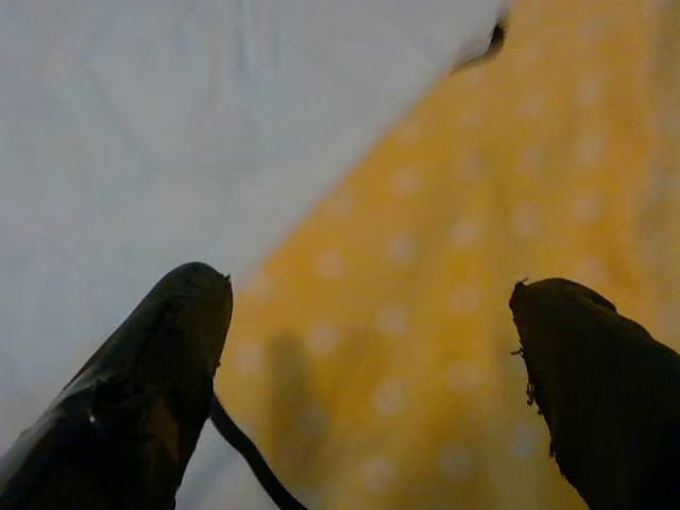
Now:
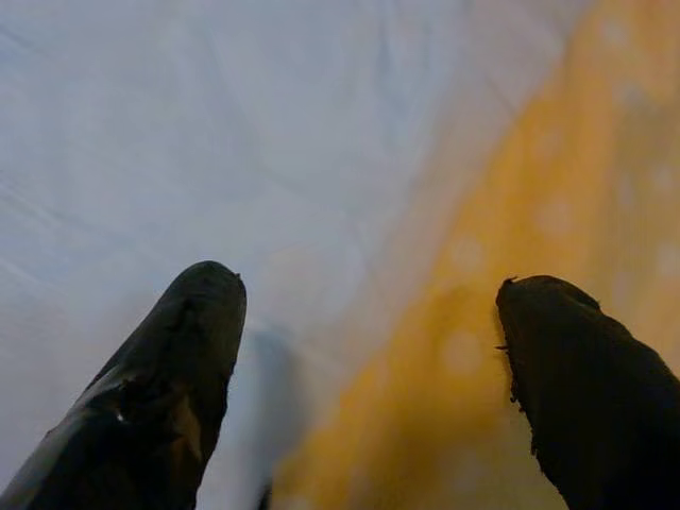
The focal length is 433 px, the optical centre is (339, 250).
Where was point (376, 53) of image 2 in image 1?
[231, 47]
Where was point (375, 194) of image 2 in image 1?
[236, 162]
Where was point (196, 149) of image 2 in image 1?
[87, 152]
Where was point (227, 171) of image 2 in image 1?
[116, 165]
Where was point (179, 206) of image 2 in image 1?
[79, 200]
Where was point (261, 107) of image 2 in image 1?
[139, 109]
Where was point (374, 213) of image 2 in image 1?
[236, 176]
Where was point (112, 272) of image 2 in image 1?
[32, 259]
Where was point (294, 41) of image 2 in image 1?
[161, 49]
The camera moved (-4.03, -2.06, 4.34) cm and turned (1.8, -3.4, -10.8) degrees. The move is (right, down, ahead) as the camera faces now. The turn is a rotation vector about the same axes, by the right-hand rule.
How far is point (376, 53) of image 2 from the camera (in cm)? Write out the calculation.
In image 1: (231, 47)
Lens distortion: small
With the camera's turn undone = (231, 47) rotated by (-1.8, 3.4, 10.8) degrees = (297, 52)
Disparity in x = 297 - 376 = -79 px
Pixels from centre = 297 - 339 = -42 px
Depth = (focal length · move right - pixels from centre · move ahead) / disparity = (433 · (-4.03) - (-42) · 4.34) / (-79) = (-1744.99 - (-182.28)) / (-79) = -1562.71 / (-79) = 19.8 cm
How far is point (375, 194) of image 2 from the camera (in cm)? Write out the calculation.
In image 1: (236, 162)
Lens distortion: small
With the camera's turn undone = (236, 162) rotated by (-1.8, 3.4, 10.8) degrees = (280, 162)
Disparity in x = 280 - 375 = -95 px
Pixels from centre = 280 - 339 = -59 px
Depth = (focal length · move right - pixels from centre · move ahead) / disparity = (433 · (-4.03) - (-59) · 4.34) / (-95) = (-1744.99 - (-256.06)) / (-95) = -1488.93 / (-95) = 15.7 cm
